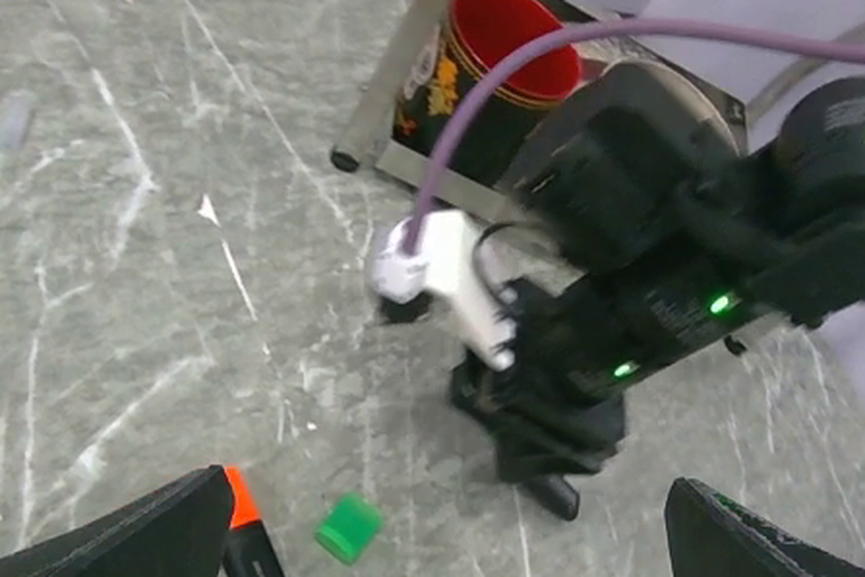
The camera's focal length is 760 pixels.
How far should I advance the hand so its fingertips are level with the orange-tipped marker at pixel [250, 560]? Answer in mm.
98 mm
Which way is the orange-tipped marker at pixel [250, 560] from the fingertips, left or right, and how far? Answer in mm.
110 mm left
